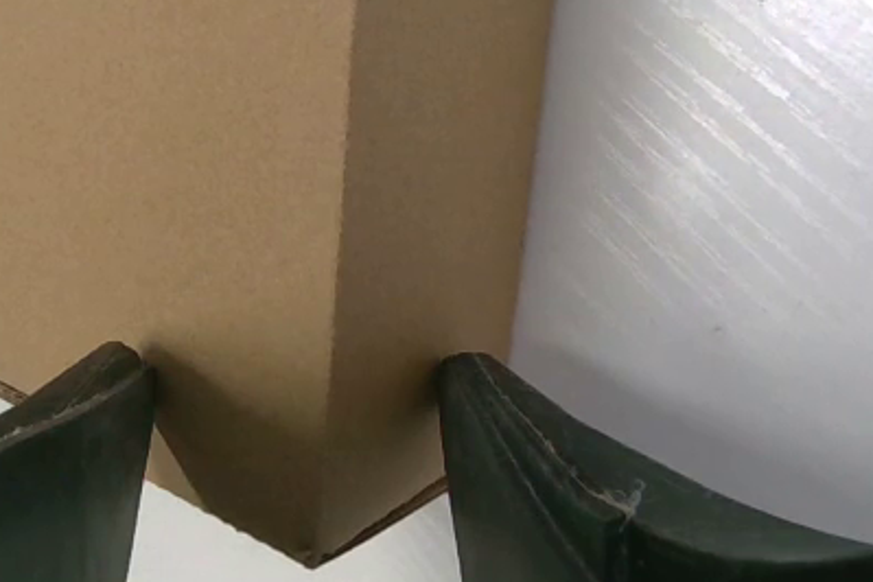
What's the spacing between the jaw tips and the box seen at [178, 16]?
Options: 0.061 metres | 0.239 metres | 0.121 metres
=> 0.061 metres
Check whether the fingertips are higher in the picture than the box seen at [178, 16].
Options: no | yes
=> no
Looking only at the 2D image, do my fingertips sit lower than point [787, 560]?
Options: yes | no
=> no
